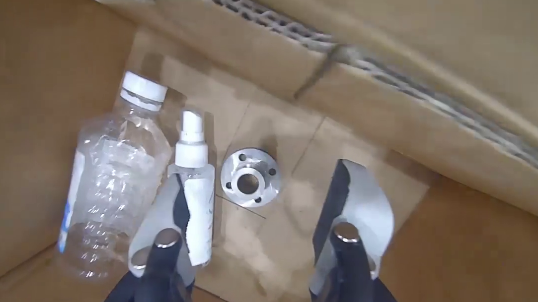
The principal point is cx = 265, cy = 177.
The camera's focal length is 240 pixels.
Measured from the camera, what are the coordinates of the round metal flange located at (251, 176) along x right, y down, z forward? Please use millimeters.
(-7, -2, 213)
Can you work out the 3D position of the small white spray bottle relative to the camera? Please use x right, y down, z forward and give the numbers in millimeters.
(-51, -5, 194)
